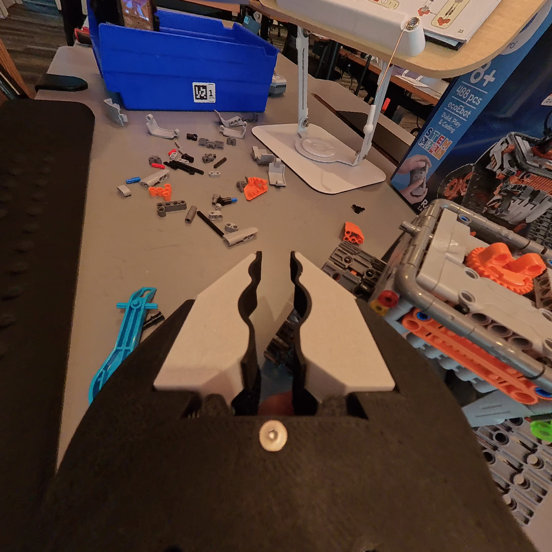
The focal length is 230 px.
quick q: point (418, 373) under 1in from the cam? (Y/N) N
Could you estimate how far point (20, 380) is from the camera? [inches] 5.2
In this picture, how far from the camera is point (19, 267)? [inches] 6.7
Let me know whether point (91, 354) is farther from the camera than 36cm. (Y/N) N
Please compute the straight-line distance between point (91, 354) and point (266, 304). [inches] 5.2
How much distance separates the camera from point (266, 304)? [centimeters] 21.2
